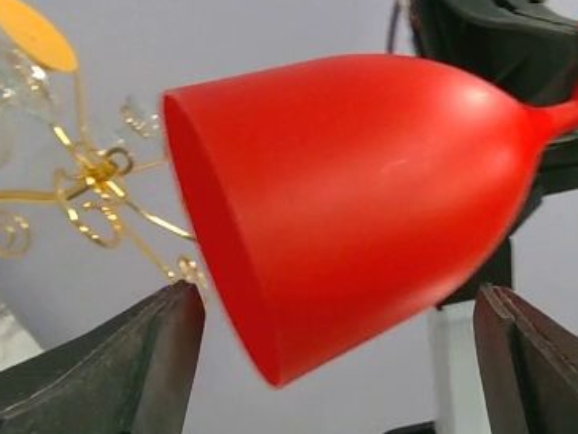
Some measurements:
Not the pixel distance, the real one: how far is the spot at [370, 37] from the spot at [324, 347]? A rough figure will do. Don't use digits.
six hundred twenty-five millimetres
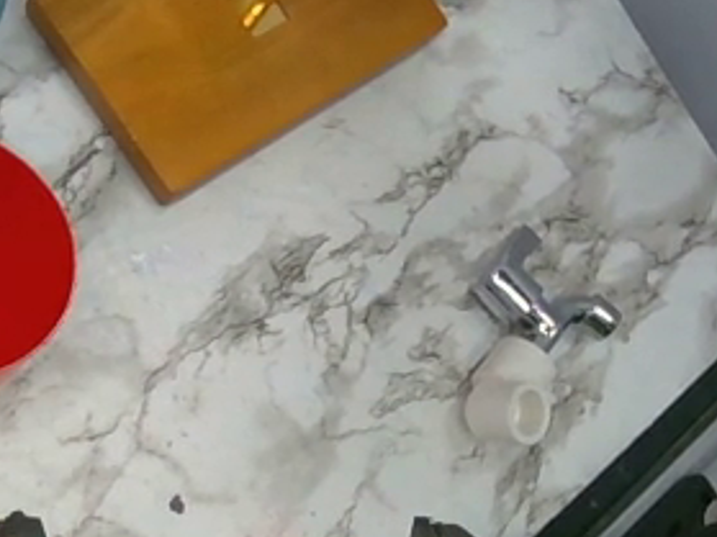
Not the pixel distance, the real one: how far is the spot at [19, 456] from the spot at [183, 168]? A rough figure will do. Don't use digits.
one hundred sixty-five millimetres
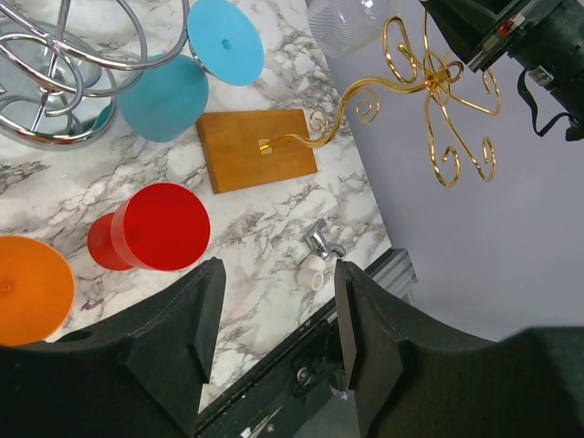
Not the pixel distance, the real one: how far is the spot at [108, 381] from the spot at [377, 169]? A rough figure will do. Don't use digits.
seven hundred ninety-three millimetres
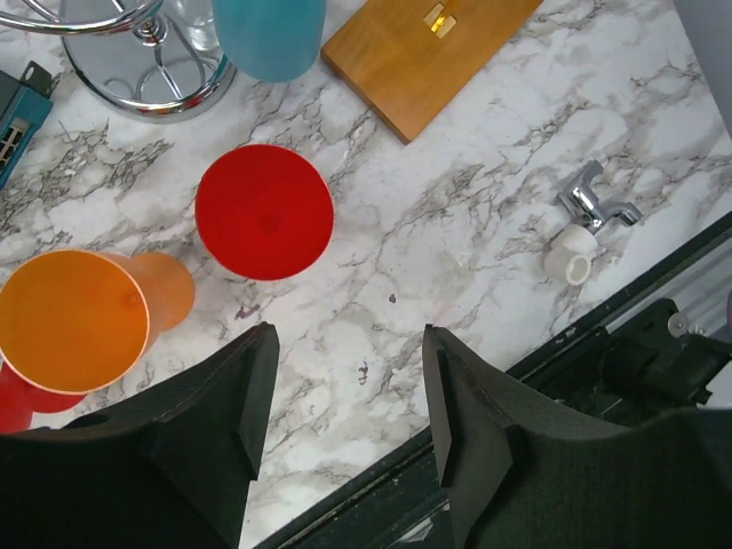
Not the pixel distance, the real one: how far is the spot at [492, 187] from the spot at [217, 222]? A rough figure will do. Don't use digits.
three hundred eleven millimetres
